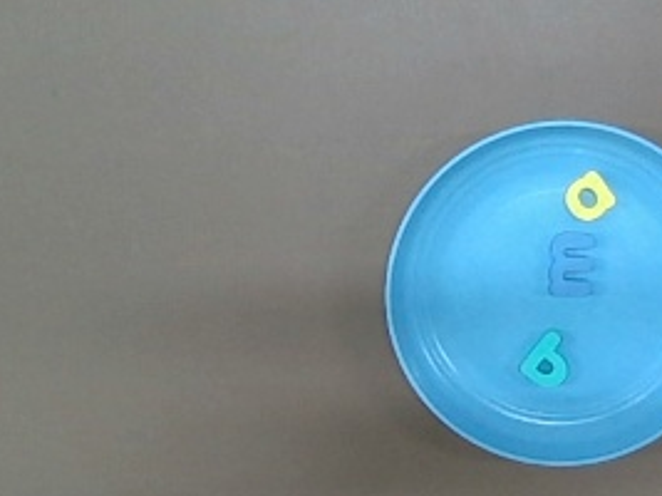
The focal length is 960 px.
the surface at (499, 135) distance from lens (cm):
51.1
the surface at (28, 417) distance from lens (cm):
60.9
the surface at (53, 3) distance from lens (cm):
56.6
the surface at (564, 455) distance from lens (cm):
53.8
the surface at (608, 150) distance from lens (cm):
51.5
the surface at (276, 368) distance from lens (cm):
58.0
